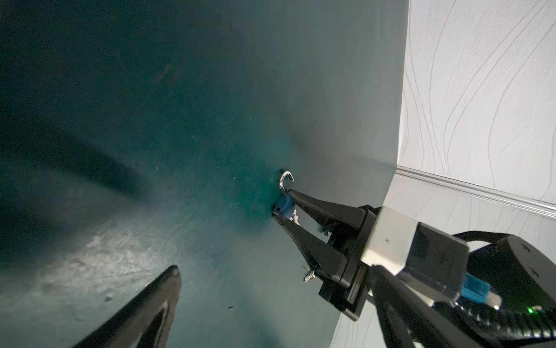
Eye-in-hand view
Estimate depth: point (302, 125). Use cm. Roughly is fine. That's 21 cm.
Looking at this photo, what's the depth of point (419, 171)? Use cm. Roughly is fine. 84 cm or so.
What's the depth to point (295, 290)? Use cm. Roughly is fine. Its depth is about 32 cm.
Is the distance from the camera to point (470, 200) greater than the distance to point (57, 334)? Yes
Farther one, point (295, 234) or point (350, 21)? Point (350, 21), by depth.
